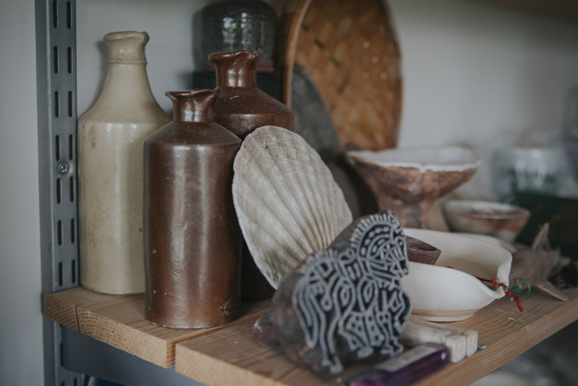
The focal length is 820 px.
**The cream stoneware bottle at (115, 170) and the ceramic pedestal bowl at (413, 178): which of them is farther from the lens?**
The ceramic pedestal bowl.

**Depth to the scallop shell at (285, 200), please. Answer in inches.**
Roughly 24.2 inches.

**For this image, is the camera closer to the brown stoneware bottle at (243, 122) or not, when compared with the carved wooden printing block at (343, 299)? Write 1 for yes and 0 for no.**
0

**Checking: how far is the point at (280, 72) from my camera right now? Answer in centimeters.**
Roughly 76.9 centimeters.

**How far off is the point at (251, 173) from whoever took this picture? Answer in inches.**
Roughly 23.4 inches.

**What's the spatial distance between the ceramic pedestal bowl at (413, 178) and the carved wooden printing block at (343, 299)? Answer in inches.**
Roughly 11.4 inches.

